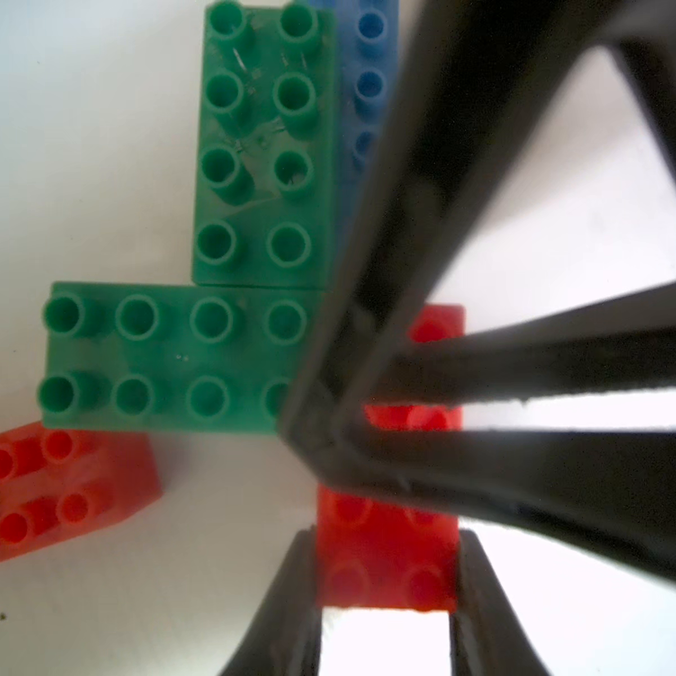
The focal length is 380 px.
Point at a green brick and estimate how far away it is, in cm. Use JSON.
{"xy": [269, 97], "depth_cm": 9.0}
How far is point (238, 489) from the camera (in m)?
0.122
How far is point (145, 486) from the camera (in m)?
0.115
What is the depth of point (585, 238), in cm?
12.6
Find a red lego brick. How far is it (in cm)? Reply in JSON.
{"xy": [32, 487], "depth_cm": 10.4}
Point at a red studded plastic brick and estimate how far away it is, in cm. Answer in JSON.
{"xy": [385, 547], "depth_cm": 8.0}
